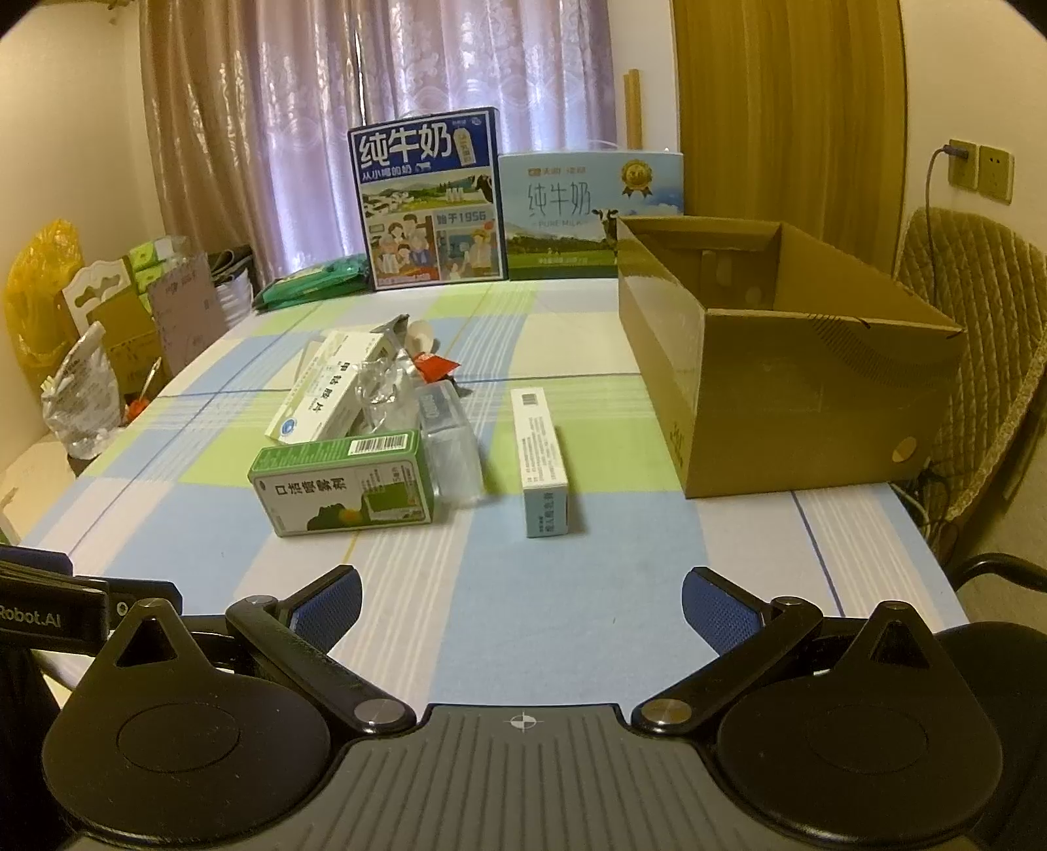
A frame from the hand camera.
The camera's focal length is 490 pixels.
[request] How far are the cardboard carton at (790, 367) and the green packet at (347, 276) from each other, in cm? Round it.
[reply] 70
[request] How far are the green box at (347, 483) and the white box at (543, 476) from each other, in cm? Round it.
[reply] 12
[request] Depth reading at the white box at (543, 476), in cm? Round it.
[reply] 29
